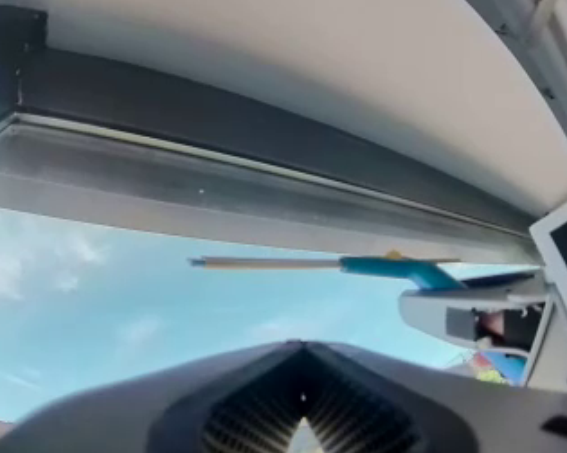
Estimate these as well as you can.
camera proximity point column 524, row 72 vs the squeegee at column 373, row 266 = squeegee at column 373, row 266
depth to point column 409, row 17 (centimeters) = 31.4
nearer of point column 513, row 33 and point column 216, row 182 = point column 216, row 182
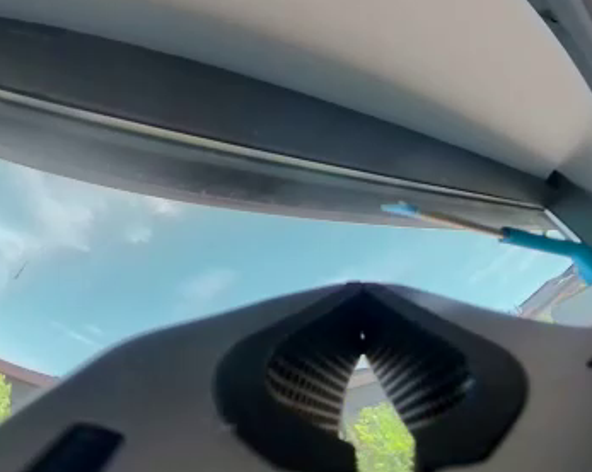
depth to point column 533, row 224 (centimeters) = 62.6
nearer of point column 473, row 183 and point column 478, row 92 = point column 478, row 92
